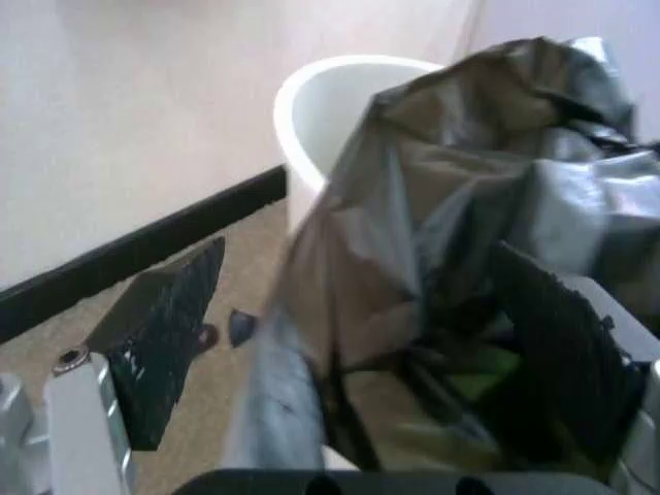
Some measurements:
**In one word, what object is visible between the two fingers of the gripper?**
Bag

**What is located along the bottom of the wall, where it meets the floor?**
A black baseboard runs along the bottom of the wall, next to the floor.

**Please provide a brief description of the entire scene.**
A crumpled, shiny dark grey plastic bag fills much of the view, with a white bin standing behind it. The floor is brownish, and a pale wall rises in the background. Two dark gripper fingers with grey mounts extend into view from the left and right sides.

**How long would a straight line from pixel (105, 329) to the trash bin at (330, 102) be in inches? No need to be exact. Answer in JSON.**
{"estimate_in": 11}

